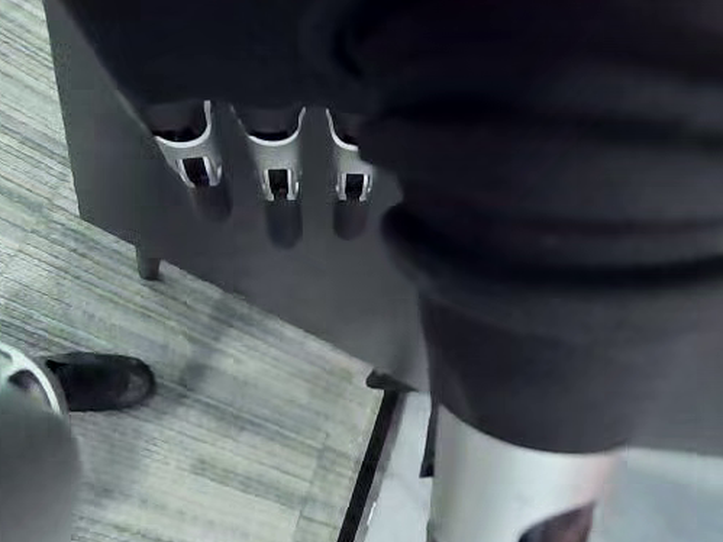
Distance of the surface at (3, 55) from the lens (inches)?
20.3 inches
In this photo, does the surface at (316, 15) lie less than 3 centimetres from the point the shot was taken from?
No
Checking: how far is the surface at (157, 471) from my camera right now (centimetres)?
53.8 centimetres
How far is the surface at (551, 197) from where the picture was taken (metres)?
0.051 metres
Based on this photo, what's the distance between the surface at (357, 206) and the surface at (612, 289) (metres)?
0.119 metres
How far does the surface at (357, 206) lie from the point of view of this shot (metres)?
0.165 metres
